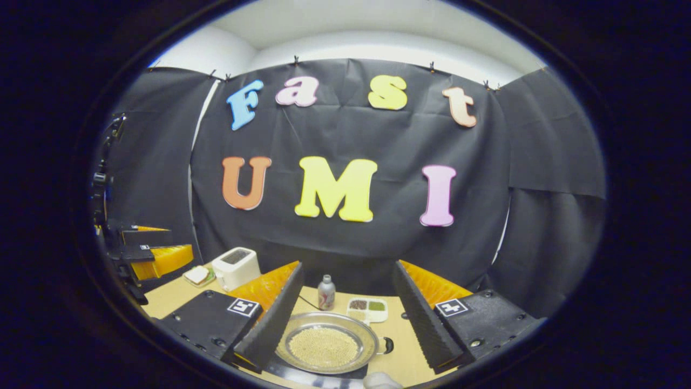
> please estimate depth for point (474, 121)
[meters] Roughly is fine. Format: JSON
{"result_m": 0.69}
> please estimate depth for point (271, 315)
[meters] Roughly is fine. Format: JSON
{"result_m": 0.07}
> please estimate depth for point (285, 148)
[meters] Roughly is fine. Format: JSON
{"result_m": 0.79}
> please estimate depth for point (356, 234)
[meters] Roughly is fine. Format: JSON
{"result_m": 0.76}
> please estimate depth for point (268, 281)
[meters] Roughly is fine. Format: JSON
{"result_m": 0.11}
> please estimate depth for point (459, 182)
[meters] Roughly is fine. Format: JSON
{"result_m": 0.68}
